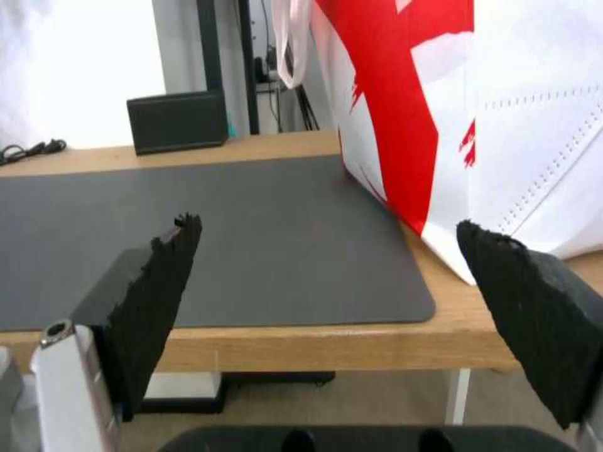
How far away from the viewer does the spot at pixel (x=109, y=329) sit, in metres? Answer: I'd estimate 0.075 metres.
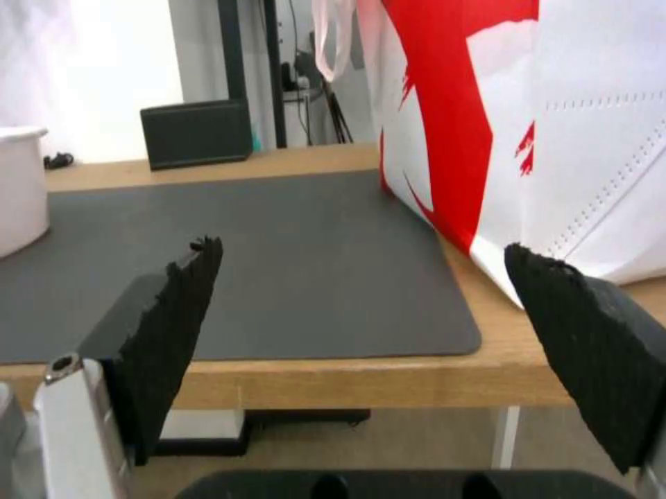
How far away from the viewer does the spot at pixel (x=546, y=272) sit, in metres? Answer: I'd estimate 0.102 metres.
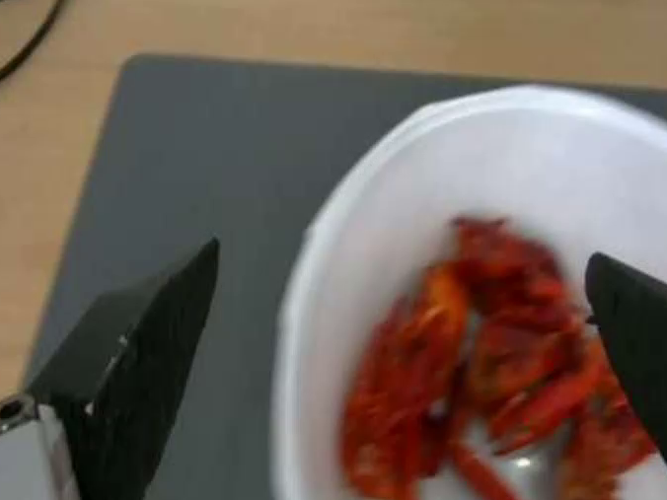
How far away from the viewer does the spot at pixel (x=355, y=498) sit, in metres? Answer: I'd estimate 0.214 metres.
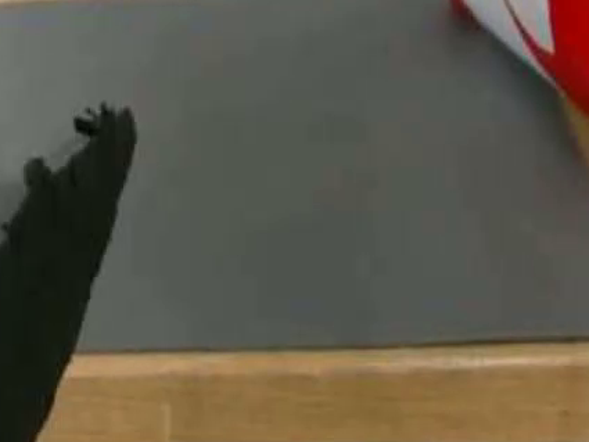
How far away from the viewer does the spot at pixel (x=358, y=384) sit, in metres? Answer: I'd estimate 0.188 metres.
